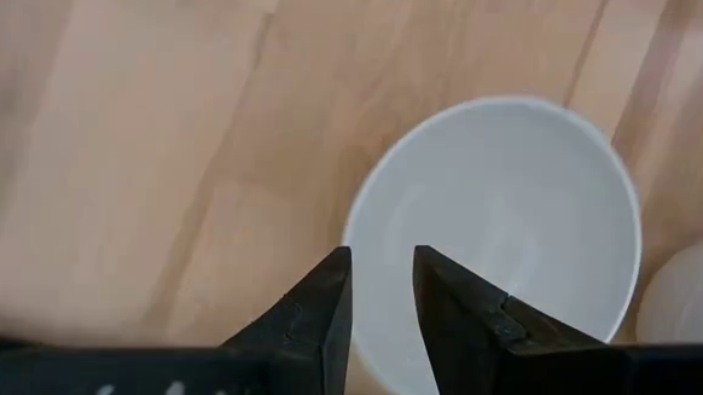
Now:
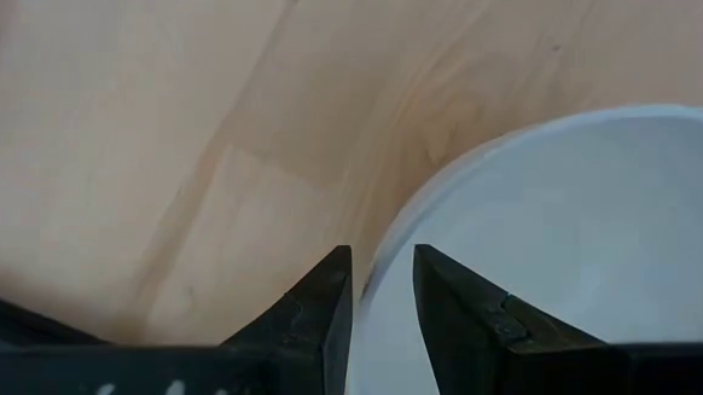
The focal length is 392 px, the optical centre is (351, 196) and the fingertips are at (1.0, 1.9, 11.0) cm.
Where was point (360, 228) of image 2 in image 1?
[325, 228]
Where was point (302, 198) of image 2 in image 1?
[279, 210]
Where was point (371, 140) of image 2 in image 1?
[324, 157]
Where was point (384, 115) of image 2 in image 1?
[332, 137]
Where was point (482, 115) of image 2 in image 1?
[399, 124]
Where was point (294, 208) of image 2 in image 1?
[273, 219]
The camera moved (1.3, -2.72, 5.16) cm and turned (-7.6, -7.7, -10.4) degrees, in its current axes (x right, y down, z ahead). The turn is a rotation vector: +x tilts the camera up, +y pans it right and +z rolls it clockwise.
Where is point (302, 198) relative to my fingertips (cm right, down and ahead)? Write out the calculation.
Same point in image 1: (279, 210)
Lens distortion: small
Without the rotation = (279, 210) rotated by (7.6, 7.7, 10.4) degrees = (335, 150)
Parallax in y = 150 − 198 = -48 px
Pixels from centre = 150 − 196 = -46 px
Depth = (focal length × move down − pixels from centre × move ahead) / parallax = (392 × (-2.72) − (-46) × 5.16) / (-48) = (-1066.24 − (-237.36)) / (-48) = -828.88 / (-48) = 17.3 cm
Right of the camera = (x − centre x) × depth / focal length = (302 − 351) × 17.3 / 392 = -2.2 cm
Down from the camera = (y − centre y) × depth / focal length = (198 − 196) × 17.3 / 392 = 0.1 cm
Offset = (right, down, depth) − fingertips = (-2.2, 0.1, 17.3) − (1.0, 1.9, 11.0) = (-3.2, -1.8, 6.3) cm
Between the fingers? no
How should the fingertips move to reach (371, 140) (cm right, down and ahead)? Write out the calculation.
Same point in image 1: (324, 157)
Lens distortion: small
Without the rotation = (324, 157) rotated by (7.6, 7.7, 10.4) degrees = (389, 104)
Parallax in y = 104 − 140 = -36 px
Pixels from centre = 104 − 196 = -92 px
Depth = (focal length × move down − pixels from centre × move ahead) / parallax = (392 × (-2.72) − (-92) × 5.16) / (-36) = (-1066.24 − (-474.72)) / (-36) = -591.52 / (-36) = 16.4 cm
Right of the camera = (x − centre x) × depth / focal length = (371 − 351) × 16.4 / 392 = 0.8 cm
Down from the camera = (y − centre y) × depth / focal length = (140 − 196) × 16.4 / 392 = -2.3 cm
Offset = (right, down, depth) − fingertips = (0.8, -2.3, 16.4) − (1.0, 1.9, 11.0) = (-0.2, -4.2, 5.4) cm
Between the fingers? no
